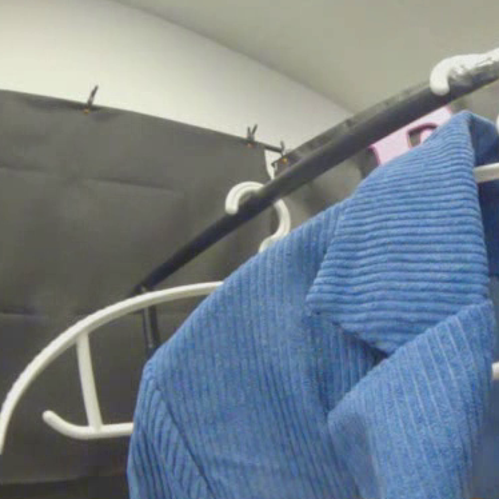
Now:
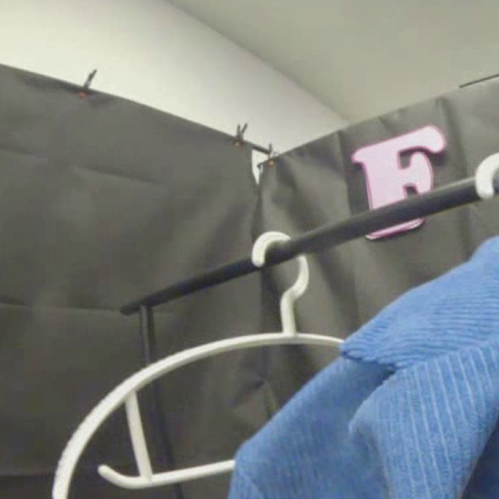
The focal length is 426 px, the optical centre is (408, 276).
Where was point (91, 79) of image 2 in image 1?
[93, 95]
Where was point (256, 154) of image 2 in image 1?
[269, 153]
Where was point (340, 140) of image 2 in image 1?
[350, 130]
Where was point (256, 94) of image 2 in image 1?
[266, 98]
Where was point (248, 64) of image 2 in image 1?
[254, 72]
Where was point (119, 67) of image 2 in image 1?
[124, 84]
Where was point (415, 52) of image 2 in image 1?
[418, 43]
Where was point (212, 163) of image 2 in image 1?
[227, 166]
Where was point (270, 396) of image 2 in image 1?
hidden
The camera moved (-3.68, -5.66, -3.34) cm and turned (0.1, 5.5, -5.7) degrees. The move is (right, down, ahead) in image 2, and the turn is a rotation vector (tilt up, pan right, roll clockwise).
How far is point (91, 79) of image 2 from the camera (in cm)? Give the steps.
Same point in image 1: (93, 95)
Lens distortion: too large to triangulate
Depth by eye ~ 89.3 cm
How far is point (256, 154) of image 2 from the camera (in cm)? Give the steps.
Same point in image 1: (269, 153)
Lens distortion: too large to triangulate
Depth by eye ~ 149.6 cm
